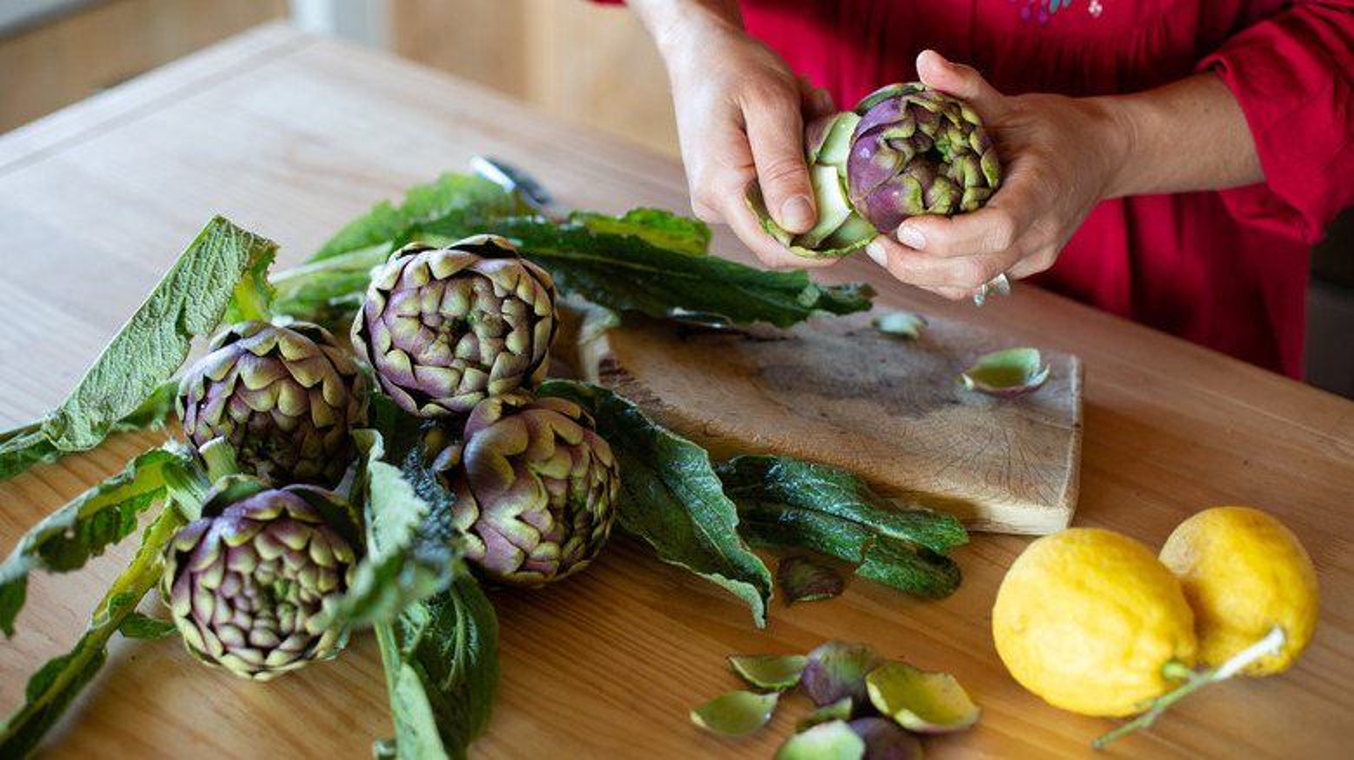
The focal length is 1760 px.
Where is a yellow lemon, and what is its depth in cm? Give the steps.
Pixel: (1092, 622)
Endpoints: (1002, 583), (1191, 665)
Apparent size = √((1191 − 1002)² + (665 − 583)²) = 206 px
True size ≈ 7.9 cm
Depth = focal length × true size ÷ apparent size = 1760 × 7.9 ÷ 206 = 67.5 cm
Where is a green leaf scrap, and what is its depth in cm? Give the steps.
Pixel: (842, 521)
Endpoints: (716, 471), (957, 566)
Apparent size = √((957 − 716)² + (566 − 471)²) = 259 px
True size ≈ 11.4 cm
Depth = focal length × true size ÷ apparent size = 1760 × 11.4 ÷ 259 = 77.5 cm
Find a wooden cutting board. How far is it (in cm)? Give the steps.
Pixel: (861, 410)
Endpoints: (580, 347), (1080, 455)
Apparent size = √((1080 − 580)² + (455 − 347)²) = 512 px
True size ≈ 24.5 cm
Depth = focal length × true size ÷ apparent size = 1760 × 24.5 ÷ 512 = 84.2 cm
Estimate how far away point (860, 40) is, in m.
1.034
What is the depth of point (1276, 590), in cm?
68.8
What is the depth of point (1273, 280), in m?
1.048
